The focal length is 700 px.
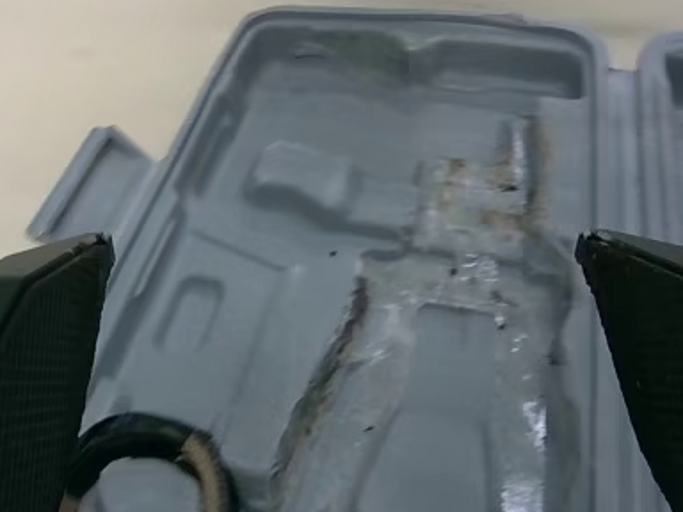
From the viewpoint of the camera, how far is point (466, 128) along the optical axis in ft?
0.709

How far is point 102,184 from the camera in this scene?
201 mm

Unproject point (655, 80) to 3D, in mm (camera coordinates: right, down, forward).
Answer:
(91, -51, 204)

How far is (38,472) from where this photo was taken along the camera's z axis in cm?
7.4

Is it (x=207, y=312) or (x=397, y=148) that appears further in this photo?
(x=397, y=148)

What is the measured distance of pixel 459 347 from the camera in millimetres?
171

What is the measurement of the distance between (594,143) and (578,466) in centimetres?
9.4

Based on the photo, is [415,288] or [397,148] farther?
[397,148]

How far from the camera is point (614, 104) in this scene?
0.674 feet

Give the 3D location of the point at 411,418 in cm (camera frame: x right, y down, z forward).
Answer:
(1.5, 3.6, 16.1)

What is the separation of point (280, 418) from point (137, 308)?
50 millimetres

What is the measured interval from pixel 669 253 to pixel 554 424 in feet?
0.255

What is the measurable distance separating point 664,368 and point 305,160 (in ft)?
0.444

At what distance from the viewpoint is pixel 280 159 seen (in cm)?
20.4

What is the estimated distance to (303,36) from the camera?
240 mm

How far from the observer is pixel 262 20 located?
0.240 meters
